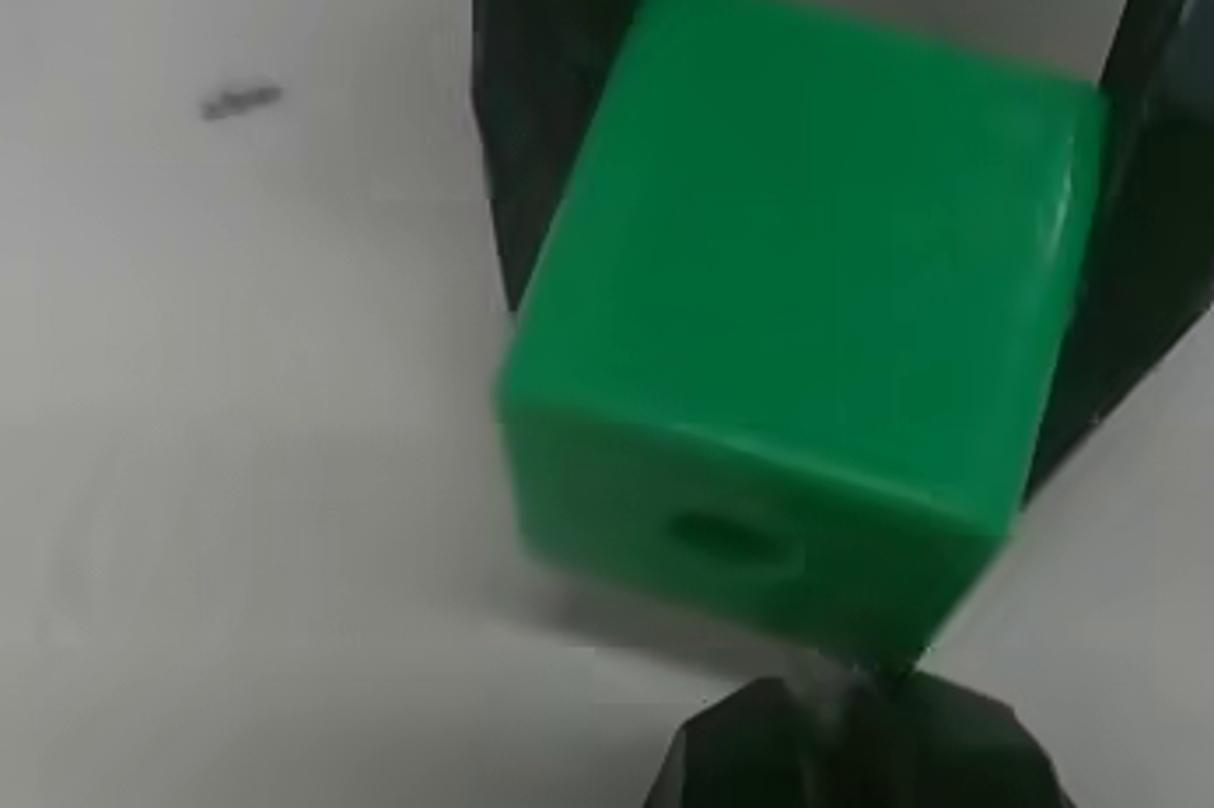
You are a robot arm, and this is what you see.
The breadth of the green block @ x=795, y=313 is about 2.8 cm.
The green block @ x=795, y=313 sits 7.5 cm from the camera.
